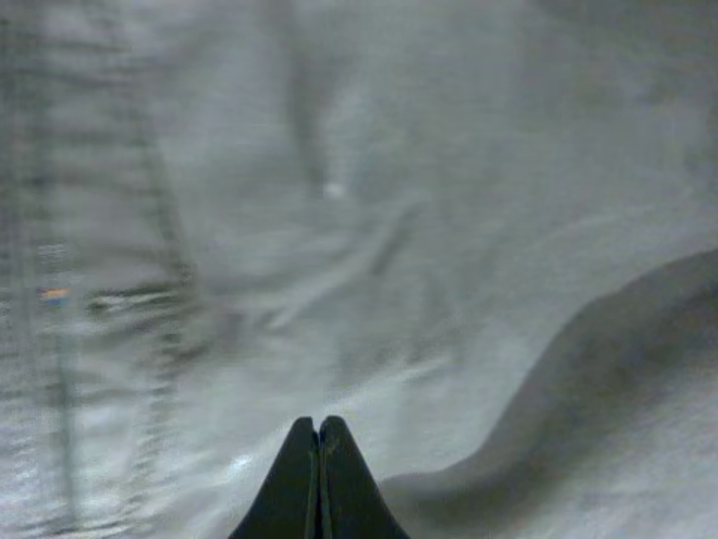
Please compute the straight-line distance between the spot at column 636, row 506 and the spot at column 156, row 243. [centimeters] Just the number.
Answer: 19.0
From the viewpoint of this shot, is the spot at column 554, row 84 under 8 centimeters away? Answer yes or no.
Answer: No
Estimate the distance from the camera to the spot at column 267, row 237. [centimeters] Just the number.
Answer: 13.4
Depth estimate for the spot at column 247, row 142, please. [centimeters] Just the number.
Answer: 12.9
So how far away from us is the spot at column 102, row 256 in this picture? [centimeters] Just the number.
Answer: 12.4
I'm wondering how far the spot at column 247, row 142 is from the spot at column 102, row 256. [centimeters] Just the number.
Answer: 4.9
